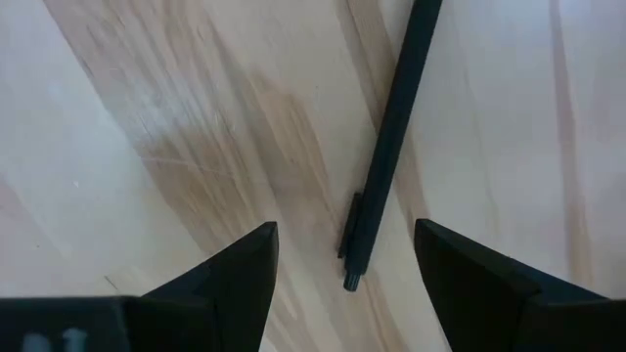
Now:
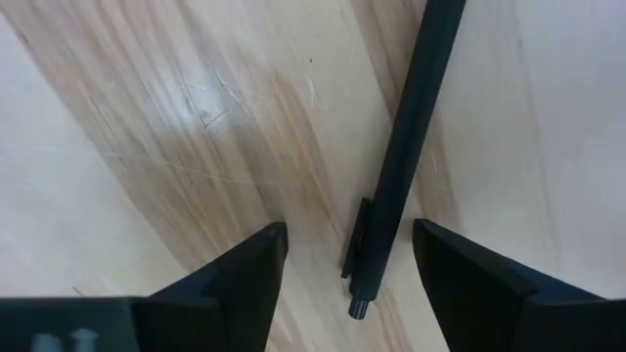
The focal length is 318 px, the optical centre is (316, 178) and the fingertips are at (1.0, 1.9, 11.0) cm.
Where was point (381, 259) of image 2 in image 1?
[370, 241]
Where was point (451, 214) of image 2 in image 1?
[420, 206]
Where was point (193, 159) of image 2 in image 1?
[219, 163]
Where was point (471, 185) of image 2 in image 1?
[434, 183]
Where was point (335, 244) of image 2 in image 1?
[332, 231]
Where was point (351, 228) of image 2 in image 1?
[345, 218]
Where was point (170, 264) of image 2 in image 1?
[194, 252]
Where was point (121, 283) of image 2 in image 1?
[149, 271]
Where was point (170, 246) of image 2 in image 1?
[195, 237]
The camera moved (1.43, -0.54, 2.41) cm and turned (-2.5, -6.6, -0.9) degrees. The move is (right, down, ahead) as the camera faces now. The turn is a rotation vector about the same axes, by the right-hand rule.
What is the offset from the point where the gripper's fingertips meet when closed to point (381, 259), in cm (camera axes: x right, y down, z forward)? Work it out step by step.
In image 1: (370, 241)
Lens distortion: small
With the camera's turn undone = (370, 241) rotated by (2.5, 6.6, 0.9) degrees = (407, 229)
Shift in y = 229 - 259 = -30 px
Pixels from centre = 229 - 178 = 51 px
Depth = (focal length * move down - pixels from centre * move ahead) / shift = (318 * (-0.54) - 51 * 2.41) / (-30) = (-171.72 - 122.91) / (-30) = -294.63 / (-30) = 9.8 cm
Right of the camera = (x - centre x) * depth / focal length = (381 - 316) * 9.8 / 318 = 2.0 cm
Down from the camera = (y - centre y) * depth / focal length = (259 - 178) * 9.8 / 318 = 2.5 cm
From the fingertips = (right, down, depth) - fingertips = (2.0, 2.5, 9.8) - (1.0, 1.9, 11.0) = (1.0, 0.6, -1.2) cm
Between the fingers? yes
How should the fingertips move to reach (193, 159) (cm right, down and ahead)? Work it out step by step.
In image 1: (219, 163)
Lens distortion: small
With the camera's turn undone = (219, 163) rotated by (2.5, 6.6, 0.9) degrees = (258, 148)
Shift in x = 258 - 193 = 65 px
Pixels from centre = 258 - 316 = -58 px
Depth = (focal length * move right - pixels from centre * move ahead) / shift = (318 * 1.43 - (-58) * 2.41) / 65 = (454.74 - (-139.78)) / 65 = 594.52 / 65 = 9.1 cm
Right of the camera = (x - centre x) * depth / focal length = (193 - 316) * 9.1 / 318 = -3.5 cm
Down from the camera = (y - centre y) * depth / focal length = (159 - 178) * 9.1 / 318 = -0.5 cm
From the fingertips = (right, down, depth) - fingertips = (-3.5, -0.5, 9.1) - (1.0, 1.9, 11.0) = (-4.5, -2.4, -1.9) cm
Between the fingers? no
